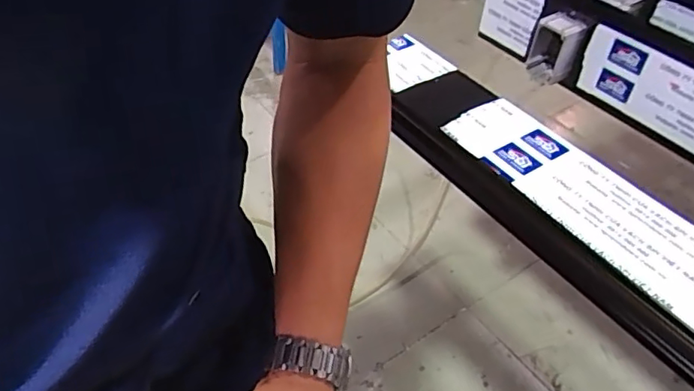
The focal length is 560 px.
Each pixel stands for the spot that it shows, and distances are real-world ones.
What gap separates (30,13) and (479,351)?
1311 millimetres

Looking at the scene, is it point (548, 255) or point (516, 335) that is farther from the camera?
point (516, 335)

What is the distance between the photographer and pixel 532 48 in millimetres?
761

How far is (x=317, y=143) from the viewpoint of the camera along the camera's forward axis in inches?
15.05

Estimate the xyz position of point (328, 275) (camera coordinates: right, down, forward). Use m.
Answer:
(-0.013, 0.053, 0.367)

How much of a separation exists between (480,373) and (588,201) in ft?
2.843

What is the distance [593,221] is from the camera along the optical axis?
0.526 metres

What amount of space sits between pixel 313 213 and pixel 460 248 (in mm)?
1295

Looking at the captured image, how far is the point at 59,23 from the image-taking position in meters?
0.175

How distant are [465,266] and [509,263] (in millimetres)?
130

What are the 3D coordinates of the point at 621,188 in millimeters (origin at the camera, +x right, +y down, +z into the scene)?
(260, -6, 550)

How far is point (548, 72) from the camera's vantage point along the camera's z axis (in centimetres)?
74.5

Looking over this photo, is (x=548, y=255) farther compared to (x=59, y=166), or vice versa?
(x=548, y=255)

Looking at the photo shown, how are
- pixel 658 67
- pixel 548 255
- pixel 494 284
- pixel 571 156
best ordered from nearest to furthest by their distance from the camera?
1. pixel 548 255
2. pixel 571 156
3. pixel 658 67
4. pixel 494 284

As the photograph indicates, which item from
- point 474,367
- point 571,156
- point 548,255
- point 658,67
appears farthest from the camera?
point 474,367

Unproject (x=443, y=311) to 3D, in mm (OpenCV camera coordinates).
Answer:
(247, 297, 1456)

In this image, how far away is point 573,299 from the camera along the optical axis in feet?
4.475

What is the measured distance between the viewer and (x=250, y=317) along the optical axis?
0.404m

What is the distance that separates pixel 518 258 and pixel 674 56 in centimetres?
92.4

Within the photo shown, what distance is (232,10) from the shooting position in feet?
0.742

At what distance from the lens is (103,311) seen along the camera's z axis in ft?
0.824

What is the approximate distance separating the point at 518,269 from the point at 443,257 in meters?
0.210

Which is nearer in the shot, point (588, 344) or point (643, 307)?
point (643, 307)
